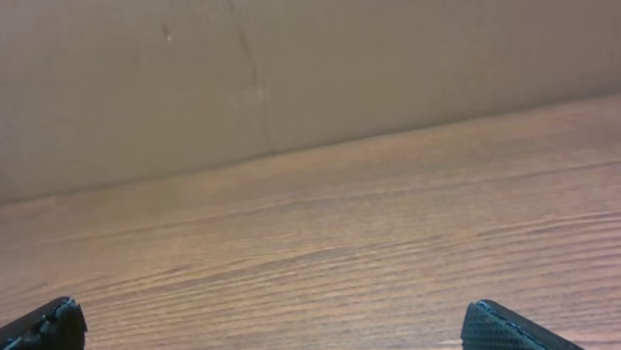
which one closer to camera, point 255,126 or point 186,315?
It's point 186,315.
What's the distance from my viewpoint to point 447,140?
Roughly 56.9 cm from the viewpoint.
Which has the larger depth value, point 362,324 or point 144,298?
I think point 144,298.
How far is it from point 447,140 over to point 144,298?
Just about 42.9 cm.
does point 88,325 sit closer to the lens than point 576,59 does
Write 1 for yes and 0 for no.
1
